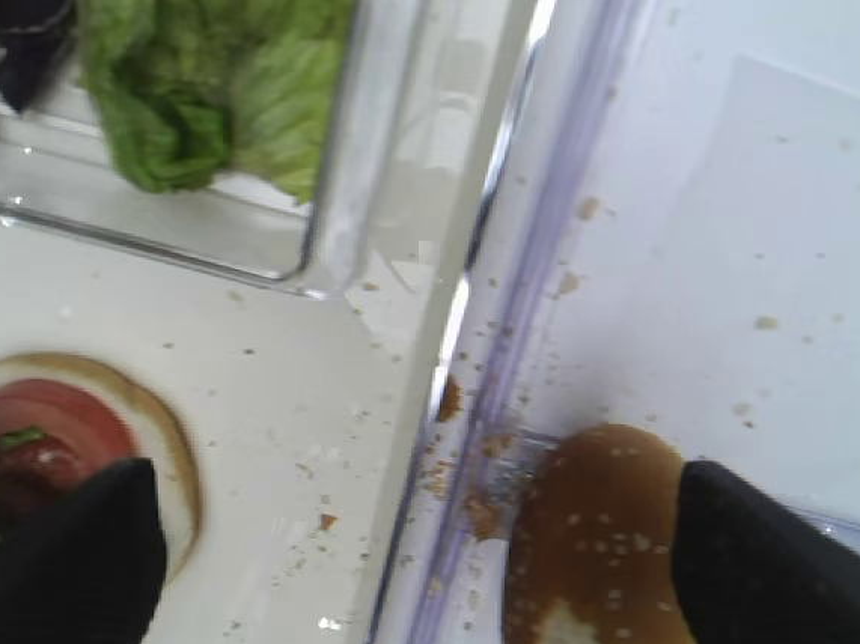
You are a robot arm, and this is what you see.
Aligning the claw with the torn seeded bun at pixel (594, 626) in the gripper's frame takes 40 mm right and 52 mm down.
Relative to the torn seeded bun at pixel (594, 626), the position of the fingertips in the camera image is higher.
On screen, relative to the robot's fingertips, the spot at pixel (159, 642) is lower.
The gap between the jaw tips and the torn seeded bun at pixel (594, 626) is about 72 mm.
